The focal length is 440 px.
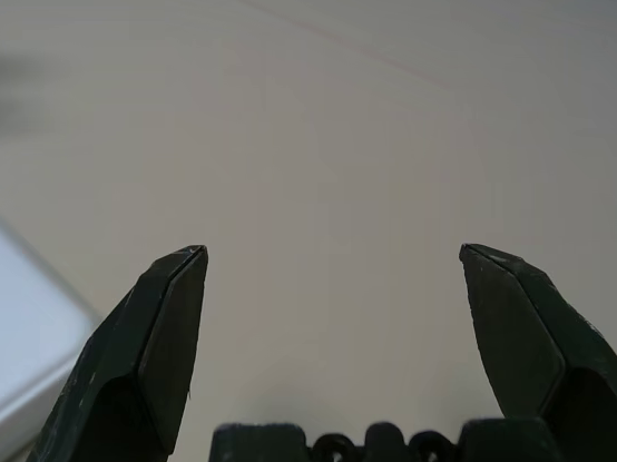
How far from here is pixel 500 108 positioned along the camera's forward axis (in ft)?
1.33

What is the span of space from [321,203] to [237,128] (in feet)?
0.32

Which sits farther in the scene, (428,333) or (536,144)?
(536,144)

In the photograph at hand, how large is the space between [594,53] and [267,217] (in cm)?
52.0

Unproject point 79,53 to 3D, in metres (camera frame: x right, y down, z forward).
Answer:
(-0.204, -0.158, 0.387)

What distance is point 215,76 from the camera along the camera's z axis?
385mm

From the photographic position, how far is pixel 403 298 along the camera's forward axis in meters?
0.23

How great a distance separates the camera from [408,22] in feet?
1.81

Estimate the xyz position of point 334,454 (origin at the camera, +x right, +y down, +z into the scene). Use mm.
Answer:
(4, 32, 62)

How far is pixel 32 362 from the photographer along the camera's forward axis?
175 mm

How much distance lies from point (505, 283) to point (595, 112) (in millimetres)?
418

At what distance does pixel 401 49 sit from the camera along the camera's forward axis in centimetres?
48.4

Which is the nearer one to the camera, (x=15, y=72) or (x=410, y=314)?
(x=410, y=314)

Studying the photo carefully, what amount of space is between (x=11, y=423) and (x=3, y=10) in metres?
0.45

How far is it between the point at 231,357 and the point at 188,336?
0.310 ft

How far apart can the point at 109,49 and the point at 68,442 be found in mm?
416

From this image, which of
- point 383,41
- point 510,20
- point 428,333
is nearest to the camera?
point 428,333

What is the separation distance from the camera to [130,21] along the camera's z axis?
17.92 inches

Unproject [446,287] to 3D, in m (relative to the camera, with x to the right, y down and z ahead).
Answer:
(0.074, 0.031, 0.237)

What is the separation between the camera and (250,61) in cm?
41.5

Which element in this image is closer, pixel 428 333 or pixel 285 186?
pixel 428 333

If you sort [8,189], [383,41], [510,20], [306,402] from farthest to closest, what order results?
1. [510,20]
2. [383,41]
3. [8,189]
4. [306,402]

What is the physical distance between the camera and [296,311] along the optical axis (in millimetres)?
216
